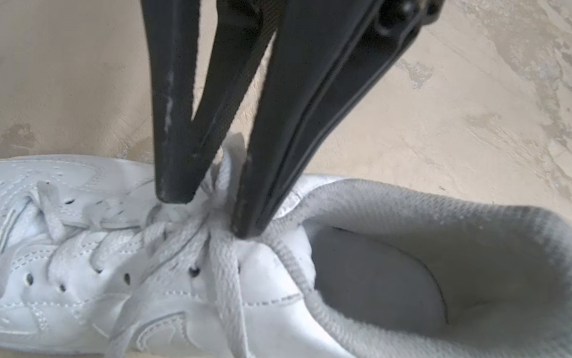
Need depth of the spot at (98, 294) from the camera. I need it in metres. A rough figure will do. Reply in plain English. The camera sees the spot at (98, 294) at a depth of 0.11 metres.
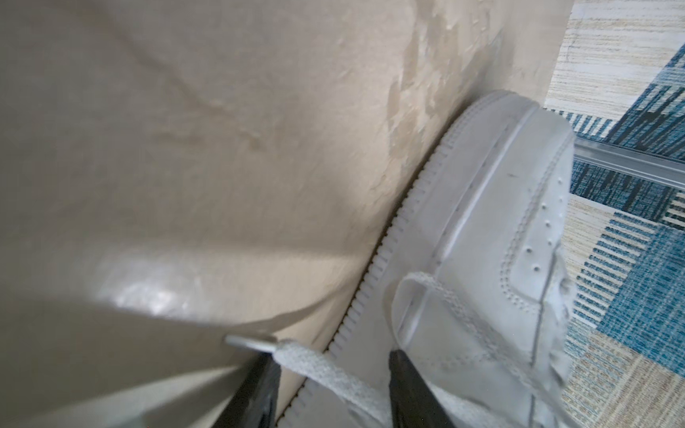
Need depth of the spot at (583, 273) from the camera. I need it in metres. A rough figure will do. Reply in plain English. The camera sees the spot at (583, 273) at a depth of 0.56 metres.
